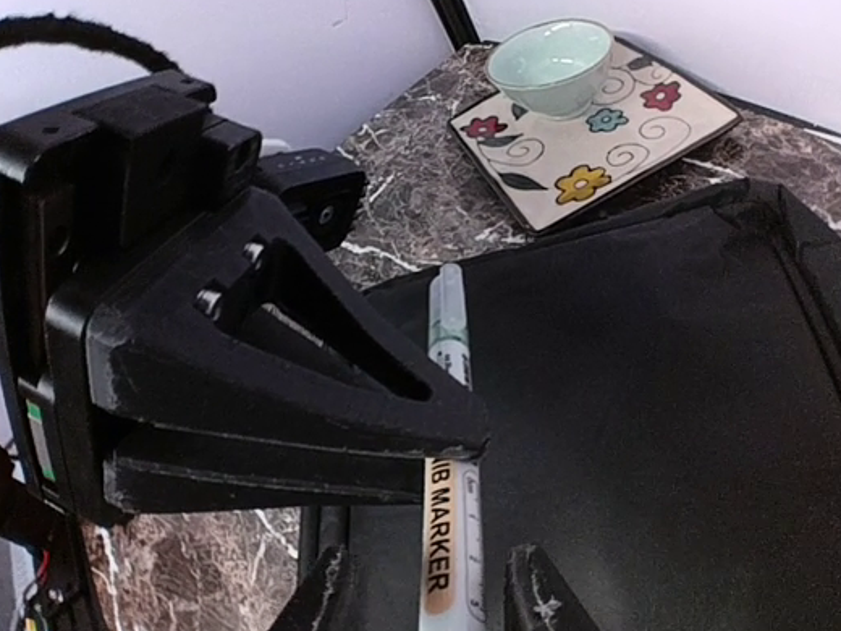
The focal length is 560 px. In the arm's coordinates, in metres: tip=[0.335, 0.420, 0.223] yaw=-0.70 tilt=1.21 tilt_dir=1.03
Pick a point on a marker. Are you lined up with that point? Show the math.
Marker: pixel (453, 537)
Going straight down, the gripper lands at: (431, 569)
Gap right in the picture: about 0.005 m
Gap up in the picture: about 0.005 m
Picture right, in the arm's axes = (cos(yaw), sin(yaw)) = (cos(-0.70), sin(-0.70)) = (0.765, -0.644)
Picture up, in the arm's axes = (-sin(yaw), cos(yaw)) = (0.644, 0.765)
Move = gap right * picture right + gap up * picture up = 0.005 * (0.765, -0.644) + 0.005 * (0.644, 0.765) = (0.007, 0.001) m
Target = tip + move = (0.335, 0.420) + (0.007, 0.001) = (0.342, 0.421) m
Length of the move = sqrt(0.007^2 + 0.001^2) = 0.007 m
Lined up (within 0.02 m)? 0.007 < 0.02, so yes
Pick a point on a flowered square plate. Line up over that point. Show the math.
Flowered square plate: pixel (639, 133)
Going straight down, the gripper lands at: (431, 569)
Gap right in the picture: about 0.114 m
Gap up in the picture: about 0.368 m
Picture right, in the arm's axes = (cos(yaw), sin(yaw)) = (cos(-0.70), sin(-0.70)) = (0.765, -0.644)
Picture up, in the arm's axes = (-sin(yaw), cos(yaw)) = (0.644, 0.765)
Move = gap right * picture right + gap up * picture up = 0.114 * (0.765, -0.644) + 0.368 * (0.644, 0.765) = (0.324, 0.208) m
Target = tip + move = (0.335, 0.420) + (0.324, 0.208) = (0.659, 0.628) m
Length of the move = sqrt(0.324^2 + 0.208^2) = 0.385 m
Lined up already (within 0.02 m)? 0.385 >= 0.02, so no
